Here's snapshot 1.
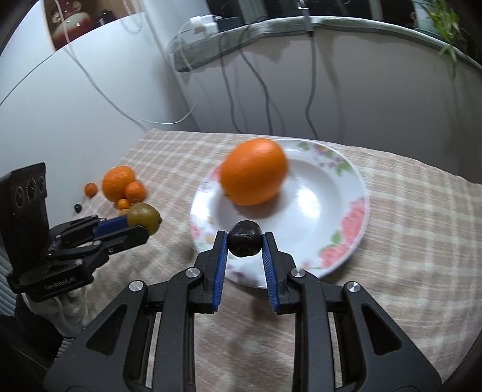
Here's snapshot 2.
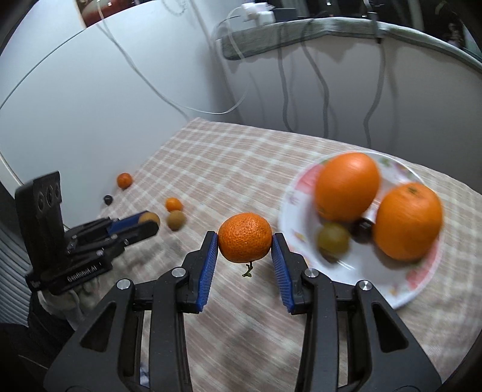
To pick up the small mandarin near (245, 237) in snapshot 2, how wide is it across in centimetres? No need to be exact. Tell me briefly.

About 3 cm.

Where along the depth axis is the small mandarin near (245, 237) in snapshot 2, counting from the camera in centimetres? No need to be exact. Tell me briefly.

Somewhere near 11 cm.

